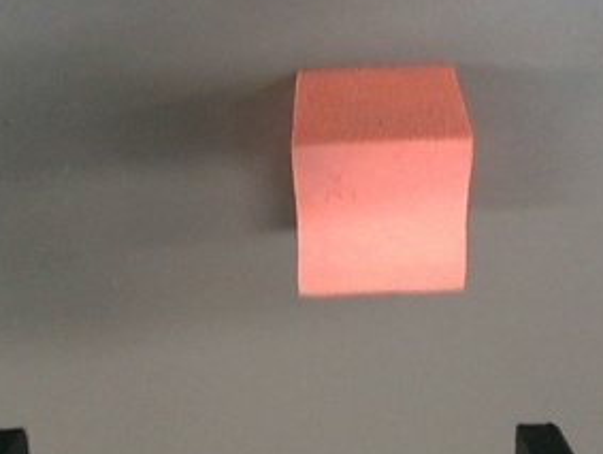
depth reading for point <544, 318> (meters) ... 0.373
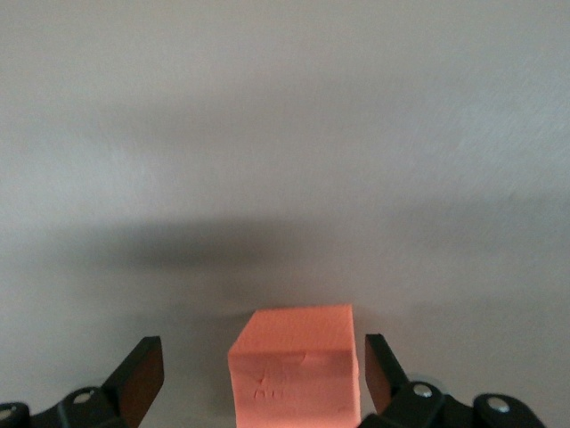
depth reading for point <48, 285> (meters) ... 0.224
